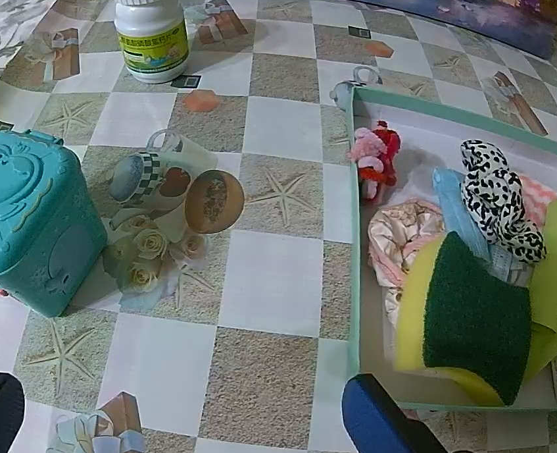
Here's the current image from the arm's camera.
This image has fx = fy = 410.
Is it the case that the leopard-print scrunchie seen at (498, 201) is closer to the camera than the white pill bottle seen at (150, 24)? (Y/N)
Y
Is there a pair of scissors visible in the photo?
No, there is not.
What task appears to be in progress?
The gripper appears to be sorting or moving small household items into or out of an open container.
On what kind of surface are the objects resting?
The objects rest on a surface with a checkered covering printed with starfish, roses and cups.
